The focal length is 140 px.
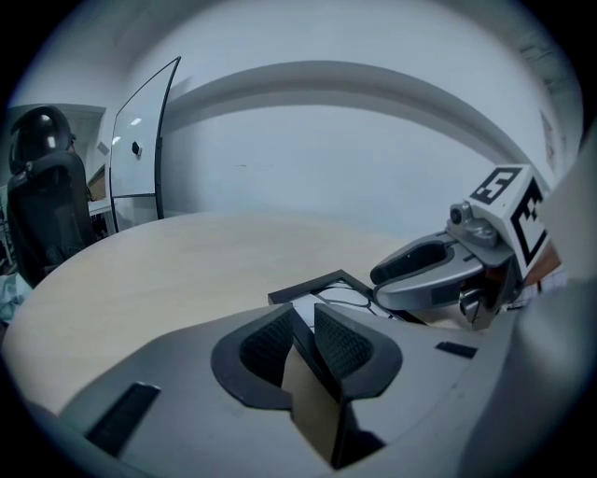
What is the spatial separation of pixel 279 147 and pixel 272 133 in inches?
3.68

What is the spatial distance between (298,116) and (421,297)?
2.735 feet

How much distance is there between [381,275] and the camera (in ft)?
0.507

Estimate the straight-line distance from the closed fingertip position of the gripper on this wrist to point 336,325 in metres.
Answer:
0.029

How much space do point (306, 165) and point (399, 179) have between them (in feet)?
1.555

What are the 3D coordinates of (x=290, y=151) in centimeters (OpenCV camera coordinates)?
(-4.8, -43.8, 64.9)

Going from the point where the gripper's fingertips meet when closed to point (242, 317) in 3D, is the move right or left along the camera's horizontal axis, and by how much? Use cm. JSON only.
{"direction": "left", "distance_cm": 4.8}

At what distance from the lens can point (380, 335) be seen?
61 millimetres

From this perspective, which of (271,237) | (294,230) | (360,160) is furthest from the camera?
(360,160)

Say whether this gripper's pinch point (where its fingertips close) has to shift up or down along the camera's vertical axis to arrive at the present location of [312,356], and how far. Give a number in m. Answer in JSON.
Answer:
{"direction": "down", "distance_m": 0.050}

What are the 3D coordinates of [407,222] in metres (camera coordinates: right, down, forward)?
(0.567, -0.082, 0.642)

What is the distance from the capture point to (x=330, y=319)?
9.4 centimetres

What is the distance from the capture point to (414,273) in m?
0.104

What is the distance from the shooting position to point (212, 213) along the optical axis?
550 mm

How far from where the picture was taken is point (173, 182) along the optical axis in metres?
0.840

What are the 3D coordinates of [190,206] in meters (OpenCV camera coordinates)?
(-0.802, -0.230, 0.873)

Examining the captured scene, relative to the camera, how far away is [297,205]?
2.402 feet

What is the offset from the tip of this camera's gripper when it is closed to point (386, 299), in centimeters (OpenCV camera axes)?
(7.2, 0.3, 0.3)

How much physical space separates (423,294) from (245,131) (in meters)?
0.940

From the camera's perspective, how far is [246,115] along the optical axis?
614 millimetres

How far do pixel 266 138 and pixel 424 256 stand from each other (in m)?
0.816

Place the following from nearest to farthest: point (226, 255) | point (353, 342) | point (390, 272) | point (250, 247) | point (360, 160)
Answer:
point (353, 342) < point (390, 272) < point (226, 255) < point (250, 247) < point (360, 160)

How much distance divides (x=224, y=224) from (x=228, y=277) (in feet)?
0.935

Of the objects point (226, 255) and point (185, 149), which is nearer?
point (226, 255)

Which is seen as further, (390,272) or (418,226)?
(418,226)

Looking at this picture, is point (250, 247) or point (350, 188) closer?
point (250, 247)

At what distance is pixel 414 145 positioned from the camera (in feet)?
1.686
